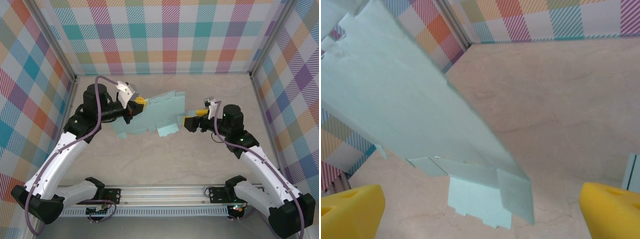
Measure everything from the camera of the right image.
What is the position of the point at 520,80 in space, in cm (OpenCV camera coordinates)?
(11.8, -11.1, 54.4)

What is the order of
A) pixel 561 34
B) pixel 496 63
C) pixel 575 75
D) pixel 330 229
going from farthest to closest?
pixel 496 63, pixel 561 34, pixel 575 75, pixel 330 229

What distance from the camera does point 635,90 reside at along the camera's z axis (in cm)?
36.4

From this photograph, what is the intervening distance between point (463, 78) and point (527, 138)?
37.9cm

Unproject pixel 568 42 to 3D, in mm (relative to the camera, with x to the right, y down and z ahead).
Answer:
(253, -216, 544)

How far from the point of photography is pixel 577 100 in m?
0.413

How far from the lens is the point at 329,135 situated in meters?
0.647

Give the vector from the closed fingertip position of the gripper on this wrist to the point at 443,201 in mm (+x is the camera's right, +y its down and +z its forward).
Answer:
(-76, 137, 323)

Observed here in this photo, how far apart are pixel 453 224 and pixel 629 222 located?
363 millimetres

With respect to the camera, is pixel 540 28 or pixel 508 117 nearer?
pixel 508 117

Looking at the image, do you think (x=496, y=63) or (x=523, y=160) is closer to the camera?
(x=523, y=160)

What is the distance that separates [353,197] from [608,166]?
0.347 meters

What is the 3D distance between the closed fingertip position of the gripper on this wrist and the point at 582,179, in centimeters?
28.3

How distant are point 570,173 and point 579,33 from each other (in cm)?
42.1

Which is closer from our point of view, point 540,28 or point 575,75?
point 575,75

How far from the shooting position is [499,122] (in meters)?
0.483

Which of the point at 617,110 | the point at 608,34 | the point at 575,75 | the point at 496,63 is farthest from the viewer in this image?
the point at 496,63

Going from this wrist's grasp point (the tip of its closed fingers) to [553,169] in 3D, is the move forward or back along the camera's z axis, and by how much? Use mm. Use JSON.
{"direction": "forward", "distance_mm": 253}

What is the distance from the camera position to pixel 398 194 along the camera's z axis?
49.5 centimetres

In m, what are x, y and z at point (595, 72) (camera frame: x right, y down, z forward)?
(0.263, -0.109, 0.437)

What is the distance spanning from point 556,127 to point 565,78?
14.6 centimetres

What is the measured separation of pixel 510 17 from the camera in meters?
0.652

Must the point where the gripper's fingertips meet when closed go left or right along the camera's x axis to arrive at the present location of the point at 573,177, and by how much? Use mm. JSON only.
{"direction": "right", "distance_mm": 156}

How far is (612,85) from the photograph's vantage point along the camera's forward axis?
395 mm

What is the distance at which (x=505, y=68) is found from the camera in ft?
2.015

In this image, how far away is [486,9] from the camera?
0.690 metres

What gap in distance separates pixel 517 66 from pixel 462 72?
0.750 ft
